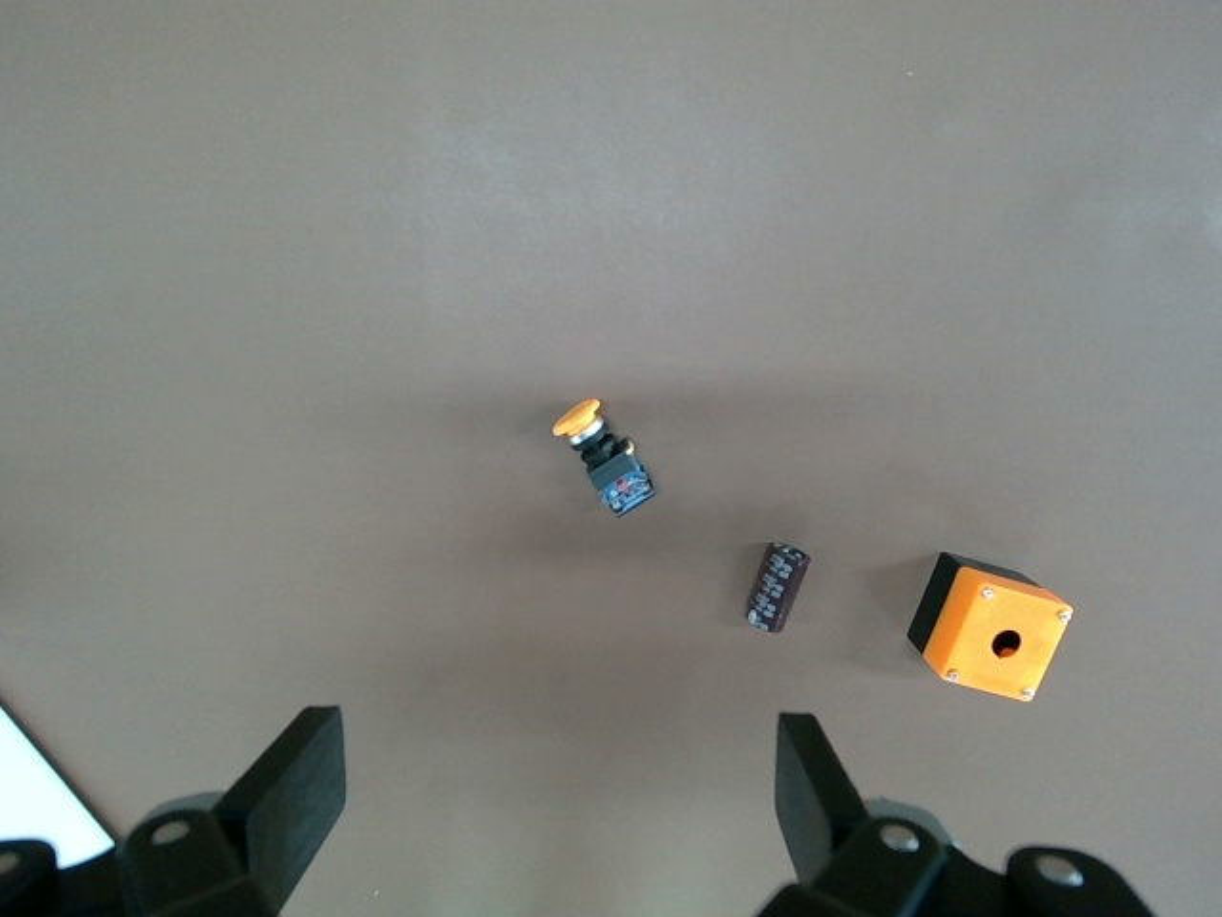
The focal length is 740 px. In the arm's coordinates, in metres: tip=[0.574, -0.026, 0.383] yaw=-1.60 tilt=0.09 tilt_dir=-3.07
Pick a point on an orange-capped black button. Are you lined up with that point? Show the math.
Orange-capped black button: pixel (608, 461)
Going straight down, the gripper lands at: (590, 442)
Gap right in the picture ≈ 0.012 m
Gap up in the picture ≈ -0.015 m
Picture right, in the arm's axes = (cos(yaw), sin(yaw)) = (cos(-1.60), sin(-1.60)) = (-0.029, -1.000)
Picture up, in the arm's axes = (-sin(yaw), cos(yaw)) = (1.000, -0.029)
Move = gap right × picture right + gap up × picture up = 0.012 × (-0.029, -1.000) + (-0.015) × (1.000, -0.029) = (-0.015, -0.012) m
Goal = tip + move = (0.574, -0.026) + (-0.015, -0.012) = (0.559, -0.038) m
Length of the move = √((-0.015)² + (-0.012)²) = 0.019 m
Lined up (within 0.02 m)? 0.019 < 0.02, so yes
